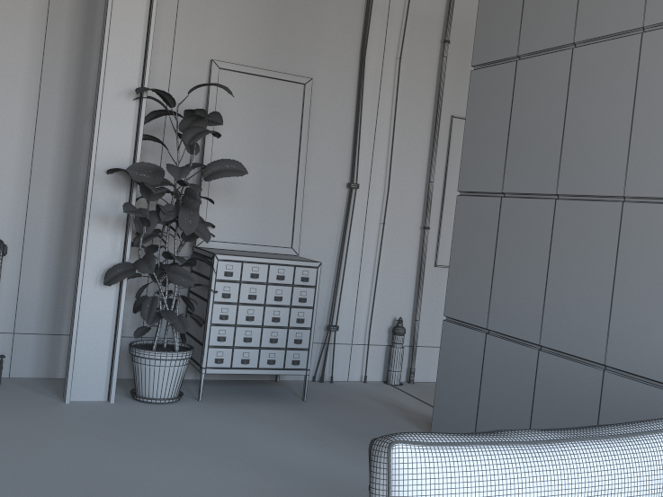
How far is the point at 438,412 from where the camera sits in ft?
16.9

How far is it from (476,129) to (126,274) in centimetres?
241

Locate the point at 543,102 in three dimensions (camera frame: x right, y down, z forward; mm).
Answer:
(1190, -822, 4393)

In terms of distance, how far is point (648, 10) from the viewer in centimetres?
370

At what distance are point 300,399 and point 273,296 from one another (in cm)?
82

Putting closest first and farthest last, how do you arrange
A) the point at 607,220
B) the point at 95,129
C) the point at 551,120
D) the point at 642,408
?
the point at 642,408, the point at 607,220, the point at 551,120, the point at 95,129

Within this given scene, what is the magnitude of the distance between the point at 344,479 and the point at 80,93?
332cm

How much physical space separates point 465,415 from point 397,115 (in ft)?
9.33

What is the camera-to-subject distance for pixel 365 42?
21.3 ft

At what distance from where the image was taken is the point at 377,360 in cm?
683

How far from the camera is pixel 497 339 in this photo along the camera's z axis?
15.2ft

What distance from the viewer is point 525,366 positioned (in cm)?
436

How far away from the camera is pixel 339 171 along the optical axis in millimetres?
6551

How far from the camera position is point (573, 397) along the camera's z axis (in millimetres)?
3983

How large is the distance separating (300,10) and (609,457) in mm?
5100

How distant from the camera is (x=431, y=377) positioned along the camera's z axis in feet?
23.1

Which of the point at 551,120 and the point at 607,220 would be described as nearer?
the point at 607,220

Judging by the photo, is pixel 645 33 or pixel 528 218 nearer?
pixel 645 33

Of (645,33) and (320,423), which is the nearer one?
(645,33)

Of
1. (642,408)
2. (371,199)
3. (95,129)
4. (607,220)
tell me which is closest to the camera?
(642,408)

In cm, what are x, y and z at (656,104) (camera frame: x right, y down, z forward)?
(151, -67, 361)

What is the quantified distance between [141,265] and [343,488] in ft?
6.15

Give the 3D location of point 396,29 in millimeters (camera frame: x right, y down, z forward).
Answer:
(544, -1846, 6645)
